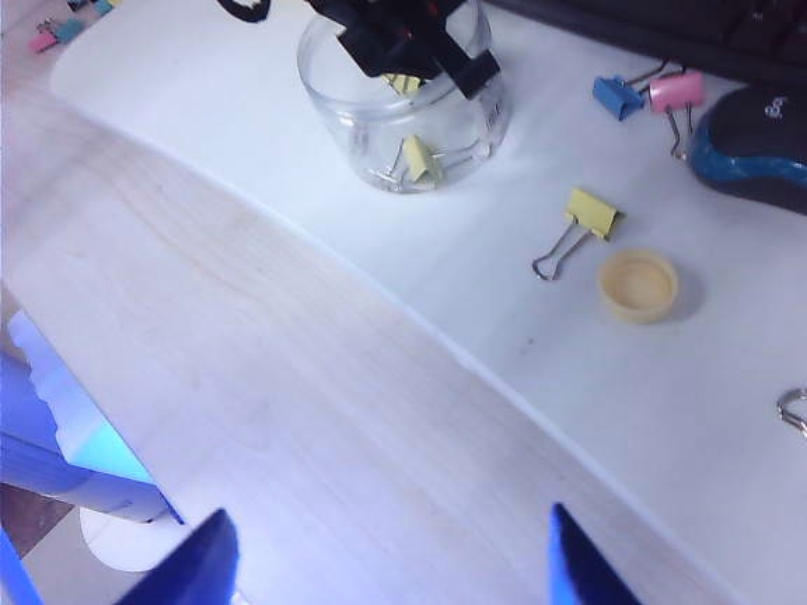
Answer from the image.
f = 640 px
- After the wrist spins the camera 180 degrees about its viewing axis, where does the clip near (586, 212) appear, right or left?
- left
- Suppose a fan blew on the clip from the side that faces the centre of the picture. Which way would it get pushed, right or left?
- right
